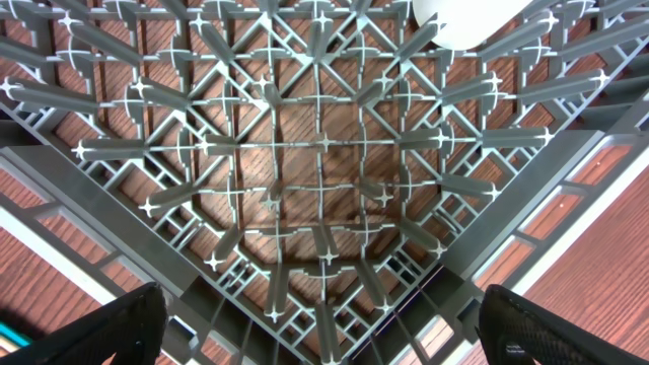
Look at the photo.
- Between the point at x=213, y=259 and the point at x=431, y=87, what's closest to the camera?
- It looks like the point at x=213, y=259 is nearer.
- Could you work out the distance between the point at x=547, y=47 and the point at x=213, y=259?
- Estimated: 334 millimeters.
- Give the depth of the point at x=273, y=16 relative to the camera.
- Roughly 271 millimeters.
- Please compute the straight-line distance between the point at x=622, y=20 and the point at x=214, y=61.
- That's roughly 355 millimeters.
